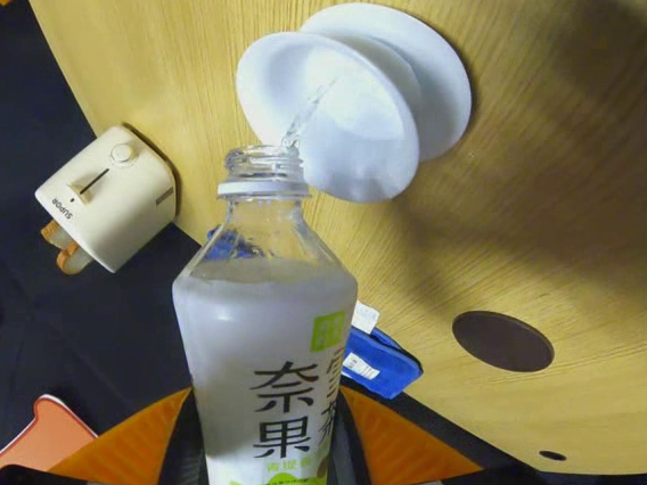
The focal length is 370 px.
A string stretched from point (277, 282) to point (267, 266) would measure 7 millimetres.
A string stretched from point (434, 181) to point (366, 436) would measure 156 millimetres.
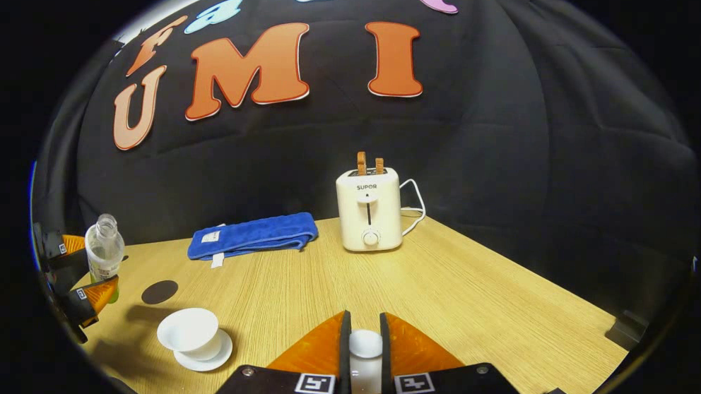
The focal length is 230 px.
A string stretched from point (356, 265) to point (270, 124) would measure 483 millimetres.
A string stretched from point (403, 121) to point (372, 292) would measure 549 millimetres.
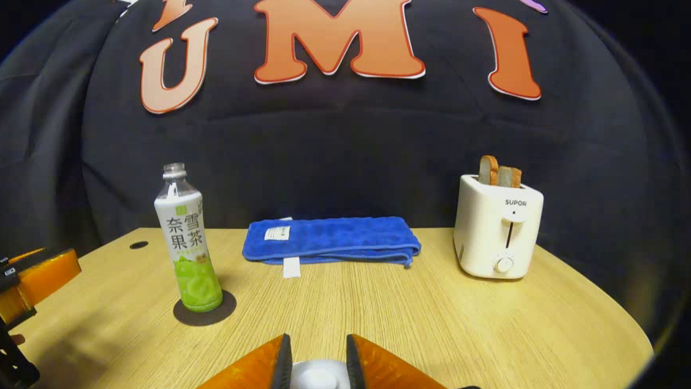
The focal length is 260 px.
A string stretched from point (432, 348) to point (281, 265) would measure 317 millimetres.
A string stretched from point (383, 122) to point (138, 213) would measure 762 millimetres.
